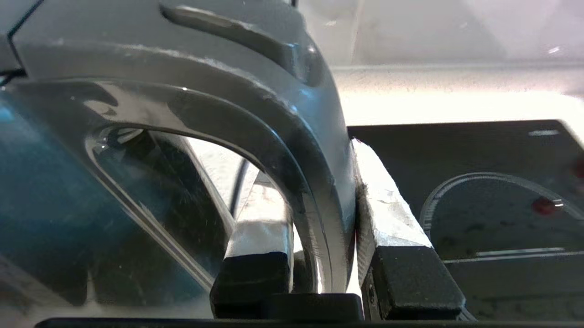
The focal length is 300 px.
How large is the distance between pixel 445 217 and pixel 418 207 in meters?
0.029

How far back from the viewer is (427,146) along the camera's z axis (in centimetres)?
37.9

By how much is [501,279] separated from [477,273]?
0.87 inches

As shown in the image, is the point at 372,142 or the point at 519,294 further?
the point at 372,142

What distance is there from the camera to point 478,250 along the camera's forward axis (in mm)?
298

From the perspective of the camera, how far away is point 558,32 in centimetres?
36.0

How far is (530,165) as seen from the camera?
364mm

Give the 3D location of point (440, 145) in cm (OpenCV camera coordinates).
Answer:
(19.1, -2.9, 38.1)

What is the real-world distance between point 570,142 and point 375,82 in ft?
0.895

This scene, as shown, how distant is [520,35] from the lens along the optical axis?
1.168 ft

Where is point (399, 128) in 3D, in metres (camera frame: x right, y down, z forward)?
(0.143, -0.052, 0.394)

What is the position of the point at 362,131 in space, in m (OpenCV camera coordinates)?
(0.092, -0.048, 0.393)

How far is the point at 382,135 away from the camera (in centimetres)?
38.6

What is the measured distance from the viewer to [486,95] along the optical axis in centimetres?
41.6

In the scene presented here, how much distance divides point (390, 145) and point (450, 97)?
118 millimetres

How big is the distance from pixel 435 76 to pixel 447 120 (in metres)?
0.063

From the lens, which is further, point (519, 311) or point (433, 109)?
point (433, 109)

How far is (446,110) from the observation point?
0.411 metres

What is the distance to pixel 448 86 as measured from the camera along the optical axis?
1.309ft

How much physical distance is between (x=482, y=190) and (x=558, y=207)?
81 millimetres

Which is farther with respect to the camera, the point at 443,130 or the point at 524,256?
the point at 443,130
